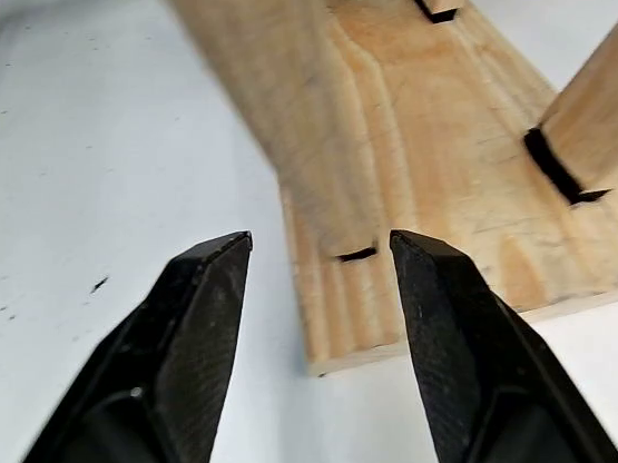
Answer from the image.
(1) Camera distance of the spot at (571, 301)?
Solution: 12.5 centimetres.
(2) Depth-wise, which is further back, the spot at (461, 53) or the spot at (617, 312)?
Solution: The spot at (461, 53).
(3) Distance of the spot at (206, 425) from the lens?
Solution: 6.8 centimetres.
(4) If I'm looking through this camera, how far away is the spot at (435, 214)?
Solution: 14.8 centimetres.
